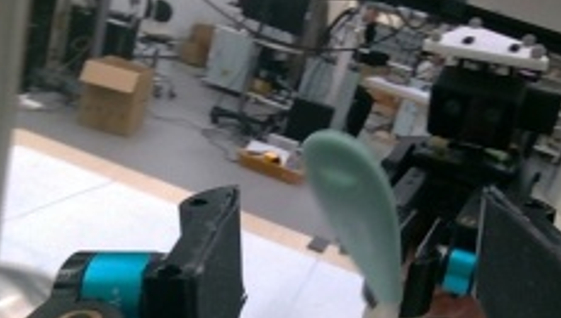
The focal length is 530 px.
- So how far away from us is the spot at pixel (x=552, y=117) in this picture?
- 23.8 centimeters
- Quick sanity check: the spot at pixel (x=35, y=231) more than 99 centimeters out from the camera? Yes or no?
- no
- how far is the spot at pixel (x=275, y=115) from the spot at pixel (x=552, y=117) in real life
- 365.3 centimeters
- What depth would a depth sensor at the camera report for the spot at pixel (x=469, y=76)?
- 24.1 centimeters
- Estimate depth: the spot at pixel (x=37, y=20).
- 351.0 centimeters
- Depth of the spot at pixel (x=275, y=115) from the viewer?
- 387.6 centimeters
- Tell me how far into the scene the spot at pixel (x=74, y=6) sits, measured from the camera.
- 349.4 centimeters
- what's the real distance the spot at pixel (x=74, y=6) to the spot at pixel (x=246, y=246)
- 337.2 centimeters
